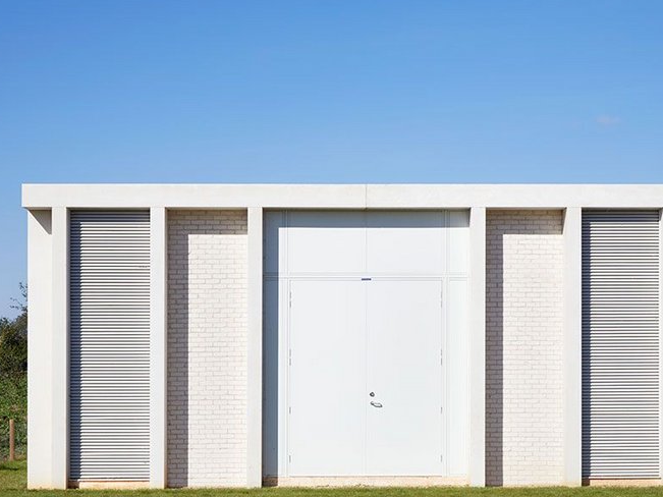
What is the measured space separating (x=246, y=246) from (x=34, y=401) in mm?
3859

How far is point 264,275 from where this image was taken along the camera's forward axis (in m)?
15.6

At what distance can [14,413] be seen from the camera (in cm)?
2644

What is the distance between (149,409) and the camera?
50.4 feet

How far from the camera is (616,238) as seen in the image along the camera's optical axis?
15.6 m

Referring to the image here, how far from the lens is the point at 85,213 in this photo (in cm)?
1552

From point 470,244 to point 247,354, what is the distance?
3.62 meters

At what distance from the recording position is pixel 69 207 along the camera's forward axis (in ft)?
50.4

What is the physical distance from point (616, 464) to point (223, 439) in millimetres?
5785

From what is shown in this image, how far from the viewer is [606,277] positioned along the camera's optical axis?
51.1 feet

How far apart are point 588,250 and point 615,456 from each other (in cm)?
306

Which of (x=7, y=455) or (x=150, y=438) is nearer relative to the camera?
(x=150, y=438)

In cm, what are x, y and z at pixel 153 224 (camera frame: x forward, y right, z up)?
(1534, -258, 35)

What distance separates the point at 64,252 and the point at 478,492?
6.80m

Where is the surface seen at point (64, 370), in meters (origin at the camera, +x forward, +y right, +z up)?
(15.24, -3.85, -1.76)

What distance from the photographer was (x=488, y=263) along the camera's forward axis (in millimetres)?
15576

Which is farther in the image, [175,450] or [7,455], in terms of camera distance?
[7,455]

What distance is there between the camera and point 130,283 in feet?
50.8

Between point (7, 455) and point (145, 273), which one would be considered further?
point (7, 455)

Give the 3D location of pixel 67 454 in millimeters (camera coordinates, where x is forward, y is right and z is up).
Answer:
(15368, -3849, -3009)

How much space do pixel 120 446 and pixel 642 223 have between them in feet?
27.3
